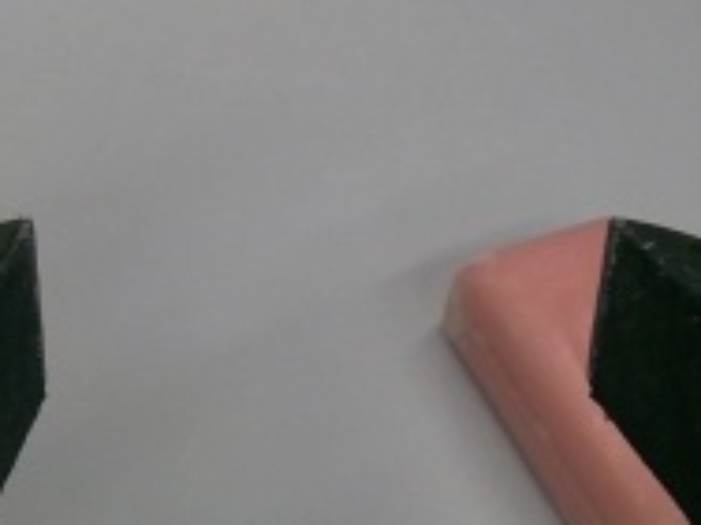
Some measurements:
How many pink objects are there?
Just one
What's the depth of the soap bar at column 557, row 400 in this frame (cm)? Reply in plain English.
The distance between the lens and the soap bar at column 557, row 400 is 18.8 centimetres.
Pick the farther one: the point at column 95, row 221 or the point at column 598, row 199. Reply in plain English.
From the camera's viewpoint, the farther of the point at column 95, row 221 and the point at column 598, row 199 is the point at column 598, row 199.
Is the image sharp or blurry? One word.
Blurry
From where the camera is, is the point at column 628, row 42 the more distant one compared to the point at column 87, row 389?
Yes
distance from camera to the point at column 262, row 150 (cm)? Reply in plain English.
In this image, the depth of the point at column 262, row 150 is roughly 25.2 centimetres.
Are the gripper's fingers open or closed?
Open, spread apart
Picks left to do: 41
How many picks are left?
41 picks
